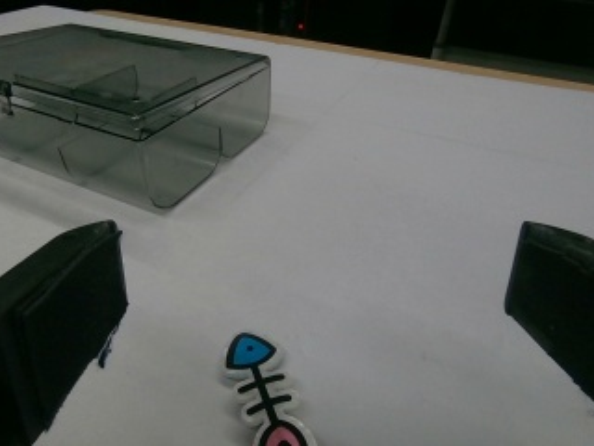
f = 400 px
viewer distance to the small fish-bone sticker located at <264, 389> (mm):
126
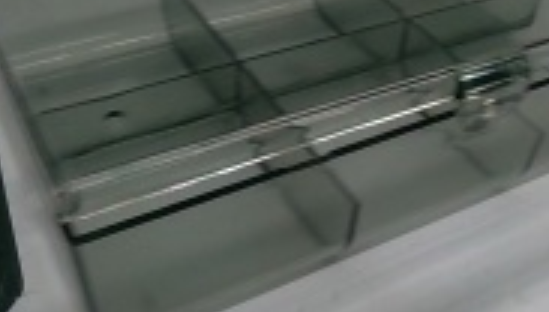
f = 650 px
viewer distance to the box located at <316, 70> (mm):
224
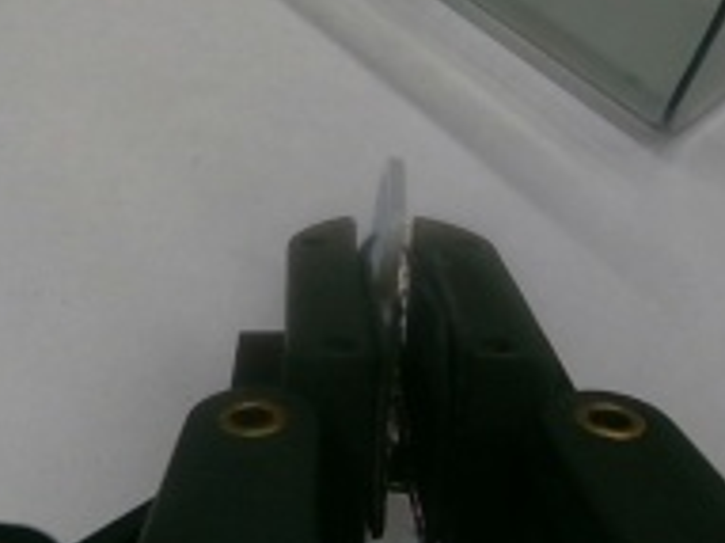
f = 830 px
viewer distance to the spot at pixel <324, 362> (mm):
78
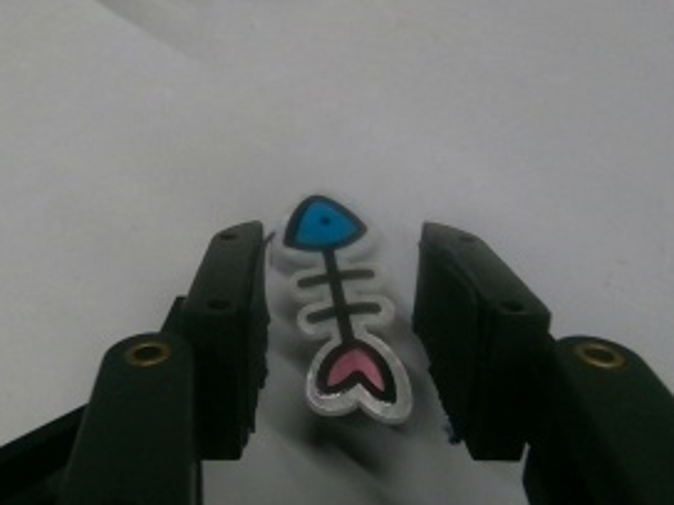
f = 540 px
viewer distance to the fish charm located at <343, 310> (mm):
103
